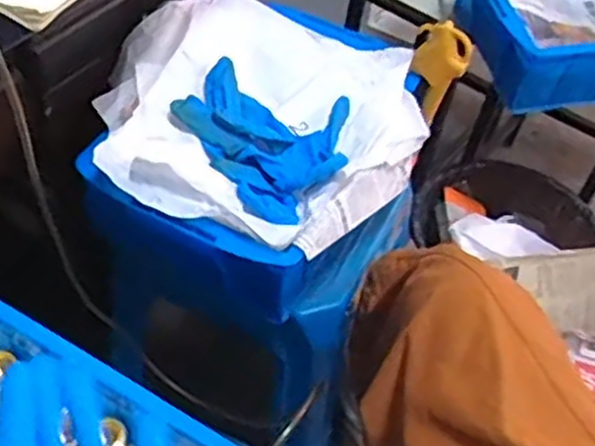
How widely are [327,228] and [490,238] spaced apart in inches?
18.81

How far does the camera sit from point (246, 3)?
2.620 feet

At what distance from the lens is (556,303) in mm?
1008

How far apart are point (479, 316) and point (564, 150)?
112.1 centimetres

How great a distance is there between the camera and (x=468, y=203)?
46.28 inches

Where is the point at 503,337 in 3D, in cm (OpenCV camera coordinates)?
(14.7, 8.2, 54.0)

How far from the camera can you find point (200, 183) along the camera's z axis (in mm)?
672

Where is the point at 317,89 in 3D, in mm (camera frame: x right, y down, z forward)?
(20, -138, 773)

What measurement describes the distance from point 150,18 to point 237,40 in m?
0.092

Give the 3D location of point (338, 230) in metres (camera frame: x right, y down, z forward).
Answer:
(0.039, 0.007, 0.701)

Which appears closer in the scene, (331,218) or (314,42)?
(331,218)

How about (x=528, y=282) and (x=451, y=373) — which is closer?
(x=451, y=373)

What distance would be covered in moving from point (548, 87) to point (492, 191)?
23.6 cm

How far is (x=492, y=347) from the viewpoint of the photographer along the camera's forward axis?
53.5 centimetres

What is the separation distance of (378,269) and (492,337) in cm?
25.1

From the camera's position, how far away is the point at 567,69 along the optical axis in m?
0.944

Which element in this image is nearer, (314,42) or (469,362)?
(469,362)

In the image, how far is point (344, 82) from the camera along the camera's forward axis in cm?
76.5

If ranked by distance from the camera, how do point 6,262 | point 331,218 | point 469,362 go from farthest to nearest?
point 6,262 > point 331,218 > point 469,362

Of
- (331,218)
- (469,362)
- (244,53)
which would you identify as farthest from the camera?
(244,53)

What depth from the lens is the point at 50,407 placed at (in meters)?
0.366

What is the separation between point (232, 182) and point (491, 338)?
0.914 feet

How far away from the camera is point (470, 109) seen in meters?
1.534
